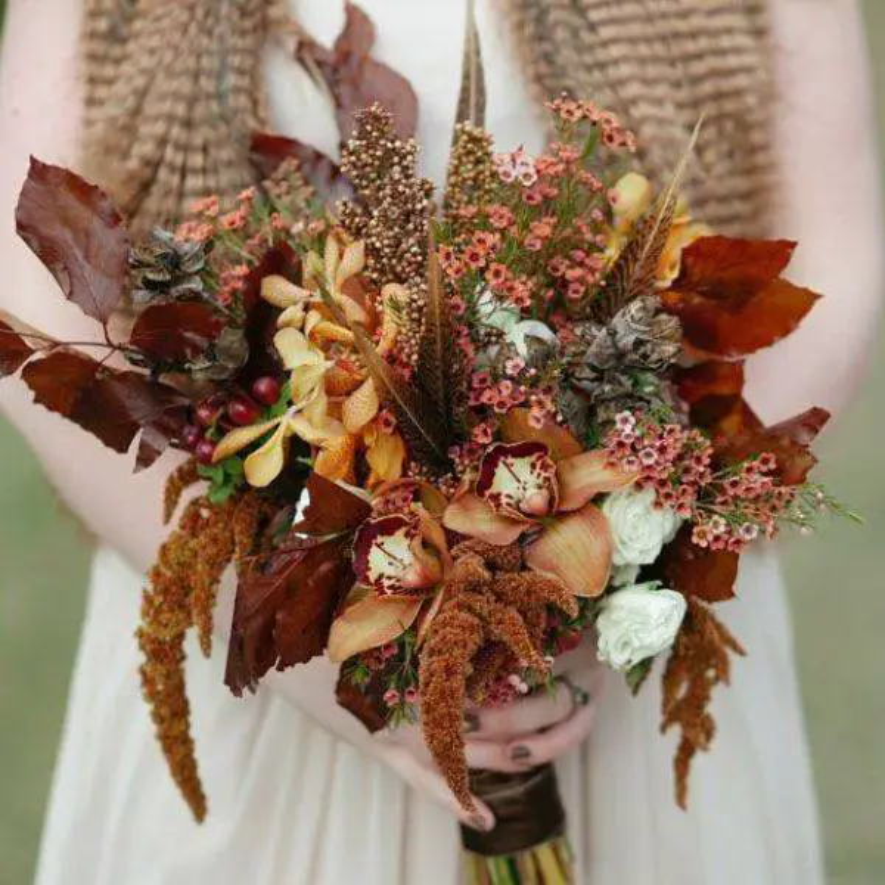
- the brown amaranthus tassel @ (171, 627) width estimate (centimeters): 3.5
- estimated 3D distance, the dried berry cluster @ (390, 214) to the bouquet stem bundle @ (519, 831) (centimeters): 36.0
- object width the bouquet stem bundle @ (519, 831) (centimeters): 5.6
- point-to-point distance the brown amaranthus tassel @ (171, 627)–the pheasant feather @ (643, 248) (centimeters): 28.8
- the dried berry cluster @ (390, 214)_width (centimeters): 4.0
